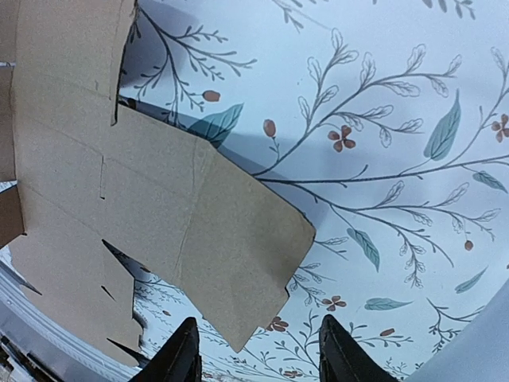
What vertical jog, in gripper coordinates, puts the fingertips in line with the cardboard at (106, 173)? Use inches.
up: 1.3 in

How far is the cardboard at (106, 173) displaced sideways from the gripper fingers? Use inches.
left: 3.6 in

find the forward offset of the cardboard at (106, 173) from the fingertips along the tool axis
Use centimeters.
7.7 cm

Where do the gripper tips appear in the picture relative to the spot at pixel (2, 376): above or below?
above

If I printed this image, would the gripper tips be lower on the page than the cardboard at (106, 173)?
yes

